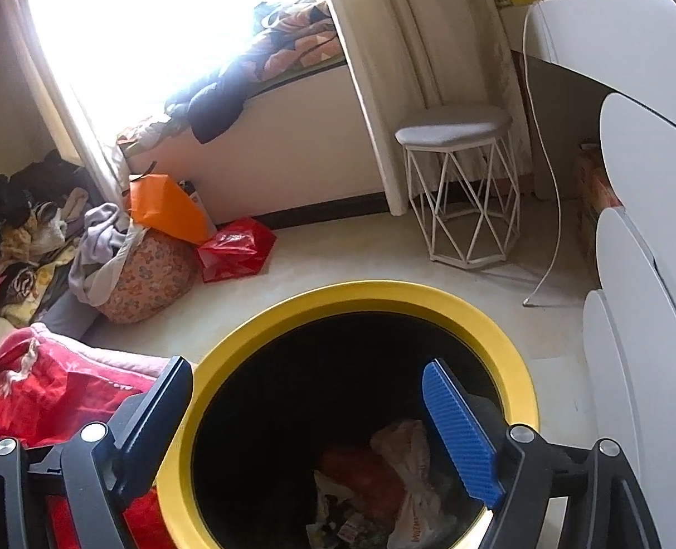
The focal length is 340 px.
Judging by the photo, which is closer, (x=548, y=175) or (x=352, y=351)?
(x=352, y=351)

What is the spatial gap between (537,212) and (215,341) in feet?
4.217

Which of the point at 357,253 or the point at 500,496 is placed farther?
the point at 357,253

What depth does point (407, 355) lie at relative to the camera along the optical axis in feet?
1.000

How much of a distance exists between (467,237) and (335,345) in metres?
0.934

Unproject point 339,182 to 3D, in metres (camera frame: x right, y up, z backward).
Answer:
(0.008, 0.396, -1.441)

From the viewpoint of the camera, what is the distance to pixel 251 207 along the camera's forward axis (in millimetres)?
1621

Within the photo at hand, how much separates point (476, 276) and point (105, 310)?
1565mm

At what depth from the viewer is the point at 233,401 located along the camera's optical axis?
0.283 m

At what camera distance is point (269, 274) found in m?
1.397

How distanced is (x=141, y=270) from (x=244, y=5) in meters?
1.347

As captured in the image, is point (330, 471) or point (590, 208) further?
point (590, 208)

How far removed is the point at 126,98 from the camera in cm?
165.1

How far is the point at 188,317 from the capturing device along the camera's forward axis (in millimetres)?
1341

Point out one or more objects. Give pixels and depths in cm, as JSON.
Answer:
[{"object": "yellow-rimmed bin", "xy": [233, 354], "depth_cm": 29.2}]

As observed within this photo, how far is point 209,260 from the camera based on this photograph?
1.478 metres

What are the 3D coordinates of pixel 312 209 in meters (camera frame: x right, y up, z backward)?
(-0.117, 0.302, -1.567)

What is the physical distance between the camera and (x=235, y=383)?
0.288 m
